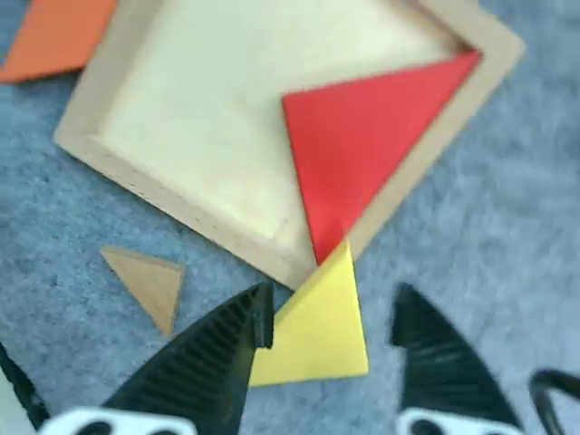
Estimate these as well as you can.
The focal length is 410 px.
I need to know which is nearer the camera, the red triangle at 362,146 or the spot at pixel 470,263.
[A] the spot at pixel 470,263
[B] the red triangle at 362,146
B
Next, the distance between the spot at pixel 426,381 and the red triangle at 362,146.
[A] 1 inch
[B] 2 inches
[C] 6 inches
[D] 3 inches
D
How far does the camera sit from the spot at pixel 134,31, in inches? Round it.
5 inches
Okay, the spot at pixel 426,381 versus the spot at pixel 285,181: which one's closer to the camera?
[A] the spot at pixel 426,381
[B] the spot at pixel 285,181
A
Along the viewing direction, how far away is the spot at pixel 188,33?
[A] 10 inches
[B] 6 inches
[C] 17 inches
B
